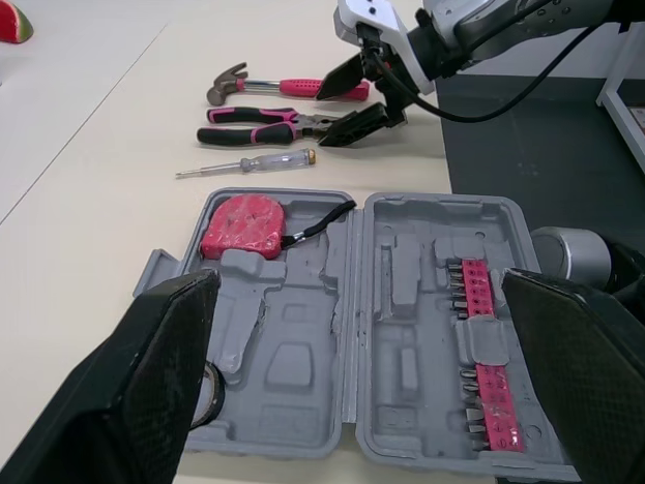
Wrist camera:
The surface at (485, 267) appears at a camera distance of 27.8 centimeters.
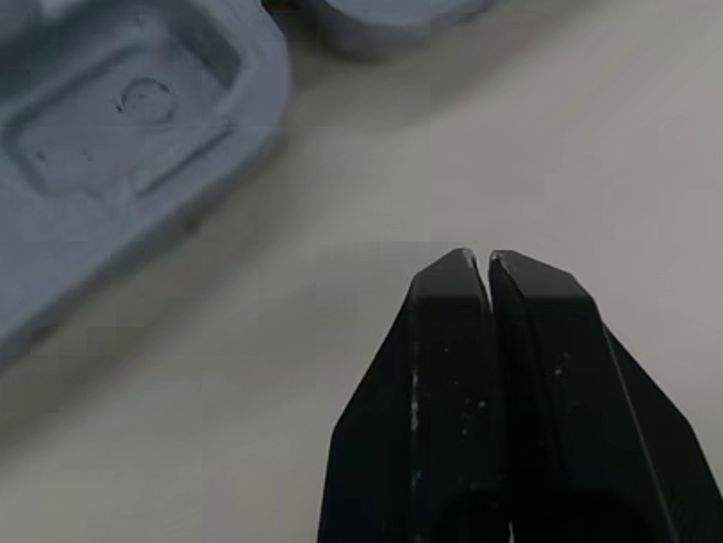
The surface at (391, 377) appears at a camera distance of 7.0 centimeters.
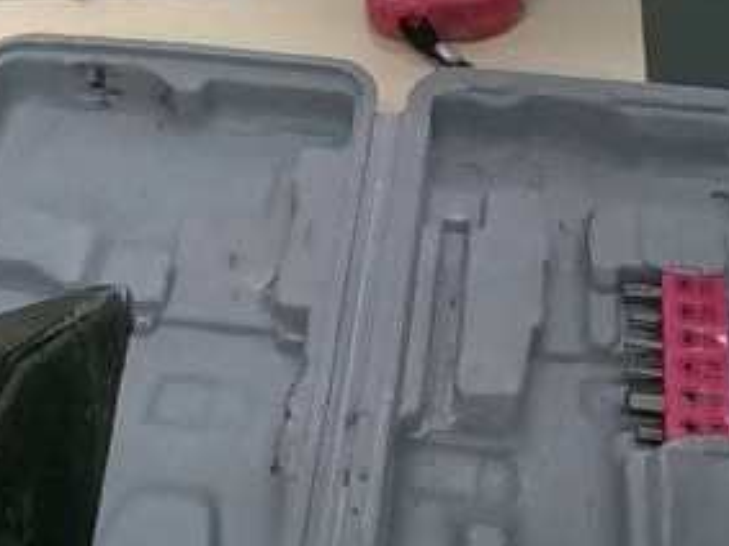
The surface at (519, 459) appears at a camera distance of 23.4 centimeters.
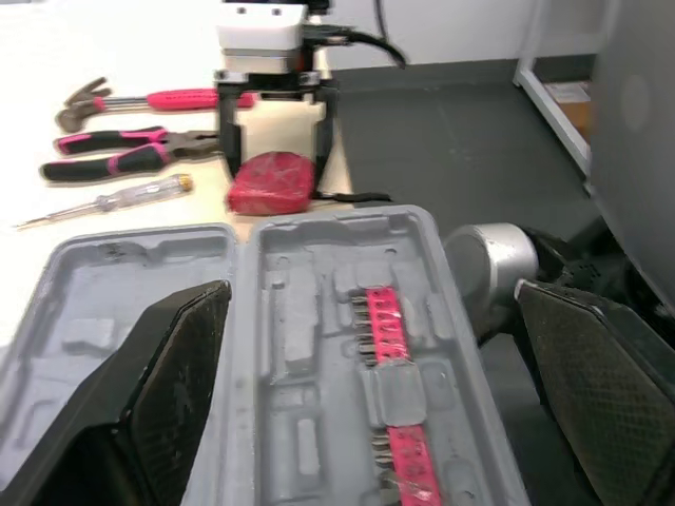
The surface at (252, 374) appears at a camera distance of 20.6 centimeters.
